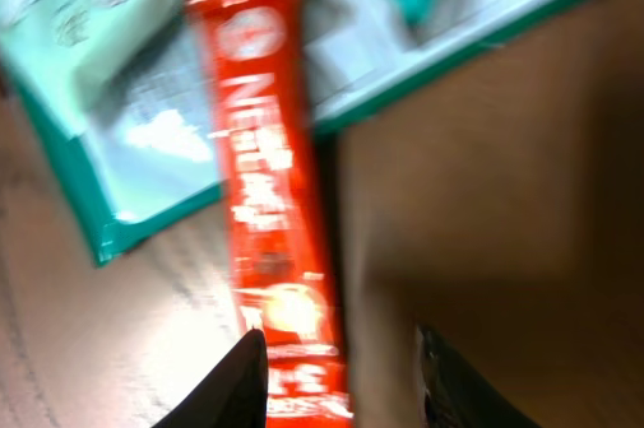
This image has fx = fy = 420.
In the pointing direction, the distance still to close between the jaws and the packet at (246, 15) is 0.061 m.
To reach the packet at (246, 15), the hand has to go left.
